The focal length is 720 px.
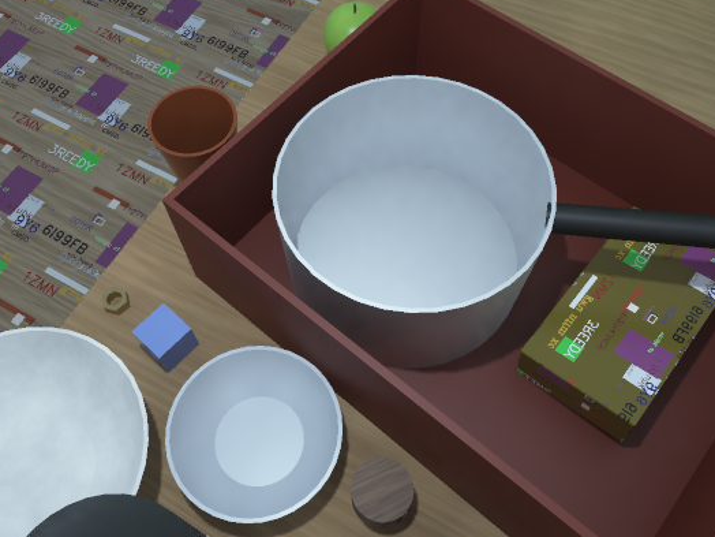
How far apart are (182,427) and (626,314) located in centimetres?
33.9

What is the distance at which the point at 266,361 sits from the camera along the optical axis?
1.793 feet

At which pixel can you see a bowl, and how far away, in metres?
(254, 435), 0.541 metres

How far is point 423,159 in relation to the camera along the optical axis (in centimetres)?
63.9

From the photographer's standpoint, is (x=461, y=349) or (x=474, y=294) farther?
(x=474, y=294)

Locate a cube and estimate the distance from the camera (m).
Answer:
(165, 338), 0.547 m

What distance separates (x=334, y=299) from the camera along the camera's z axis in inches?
19.10

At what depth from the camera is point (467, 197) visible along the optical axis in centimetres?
63.4

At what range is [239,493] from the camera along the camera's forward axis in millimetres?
517

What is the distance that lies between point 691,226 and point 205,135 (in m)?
0.399

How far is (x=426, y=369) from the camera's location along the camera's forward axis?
1.856 feet

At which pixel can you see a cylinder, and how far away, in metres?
[381,492], 0.498 metres

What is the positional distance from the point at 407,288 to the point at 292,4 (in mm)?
1578

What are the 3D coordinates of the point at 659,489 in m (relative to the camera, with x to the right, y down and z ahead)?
(0.216, 0.158, 0.525)

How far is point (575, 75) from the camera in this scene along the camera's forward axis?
1.869 feet

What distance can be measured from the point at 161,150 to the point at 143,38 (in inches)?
59.27

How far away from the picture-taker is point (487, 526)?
20.31 inches

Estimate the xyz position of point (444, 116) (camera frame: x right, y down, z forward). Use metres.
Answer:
(0.070, -0.123, 0.584)
